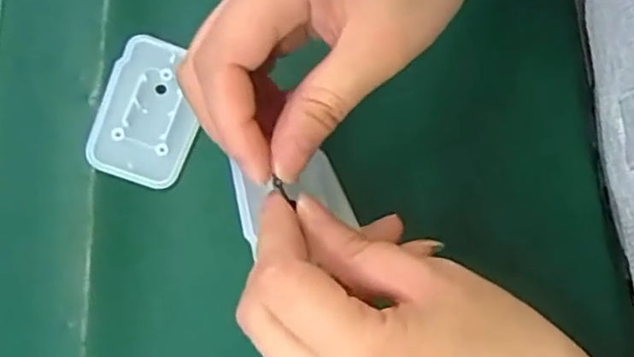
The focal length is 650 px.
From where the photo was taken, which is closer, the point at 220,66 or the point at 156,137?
the point at 220,66

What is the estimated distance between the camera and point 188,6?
0.333 metres

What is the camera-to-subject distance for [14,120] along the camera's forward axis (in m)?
0.309

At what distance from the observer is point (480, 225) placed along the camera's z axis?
317 mm

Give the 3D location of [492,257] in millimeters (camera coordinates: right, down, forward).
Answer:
(85, 38, 312)

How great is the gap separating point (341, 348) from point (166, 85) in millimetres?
176

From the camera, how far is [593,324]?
0.288m

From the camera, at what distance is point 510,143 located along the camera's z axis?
0.319 metres

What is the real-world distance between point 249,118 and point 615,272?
0.623 feet

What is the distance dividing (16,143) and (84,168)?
3.6cm

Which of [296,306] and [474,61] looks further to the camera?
[474,61]

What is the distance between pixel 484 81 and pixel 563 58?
3.8 centimetres

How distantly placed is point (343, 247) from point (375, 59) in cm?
6.7

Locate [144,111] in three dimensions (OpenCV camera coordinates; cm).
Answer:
(-8.1, -3.1, 30.6)

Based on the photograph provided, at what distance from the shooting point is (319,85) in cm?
22.9

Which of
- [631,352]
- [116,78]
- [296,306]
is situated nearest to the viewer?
[296,306]

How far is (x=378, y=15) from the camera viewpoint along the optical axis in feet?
0.732

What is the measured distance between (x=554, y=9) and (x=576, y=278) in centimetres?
12.8

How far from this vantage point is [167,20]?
327 mm

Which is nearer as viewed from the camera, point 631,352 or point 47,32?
point 631,352

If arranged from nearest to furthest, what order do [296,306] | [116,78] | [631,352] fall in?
[296,306], [631,352], [116,78]

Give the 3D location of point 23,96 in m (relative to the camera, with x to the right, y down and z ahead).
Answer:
(-0.140, -0.039, 0.313)

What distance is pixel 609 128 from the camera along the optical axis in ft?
0.728
